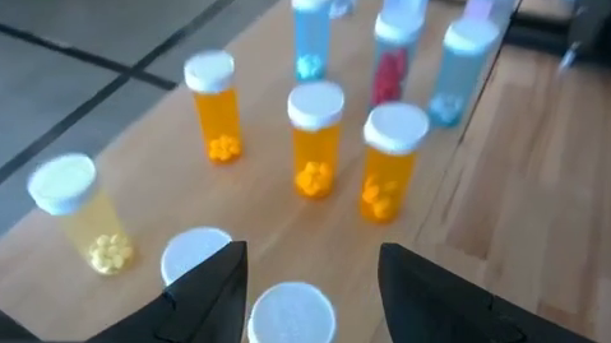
From the wrist cam's point of view, where is the yellowish medicine bottle at pixel (396, 129) relative to the gripper's aim, horizontally and vertically?
Options: left 0.040m and up 0.018m | right 0.040m and up 0.018m

right 0.040m and up 0.018m

How far should the end effector advance along its axis to be level with the yellowish medicine bottle at pixel (396, 129)?
Options: 0.086m | 0.160m

0.086m

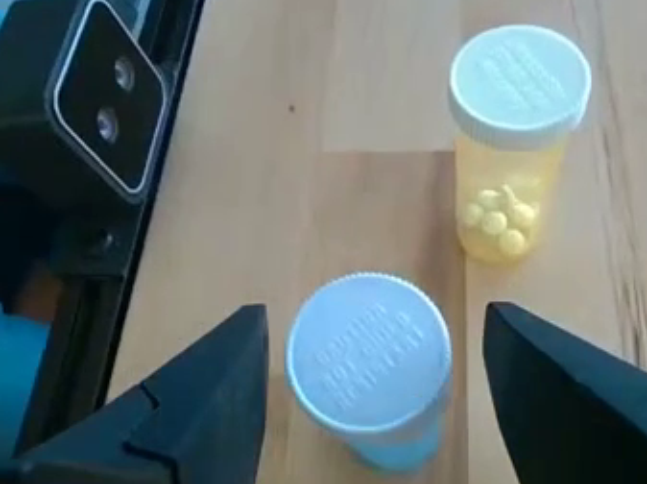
From the wrist cam's point of view, where is the yellowish bottle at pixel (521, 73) relative to the gripper's aim, horizontally and vertically?
Options: left 0.026m and up 0.040m | right 0.026m and up 0.040m | right 0.026m and down 0.040m | left 0.026m and down 0.040m

right 0.026m and up 0.040m

How far should the end effector advance along its axis to be level with the yellowish bottle?
Options: 0.024m | 0.070m | 0.049m | 0.035m

0.024m

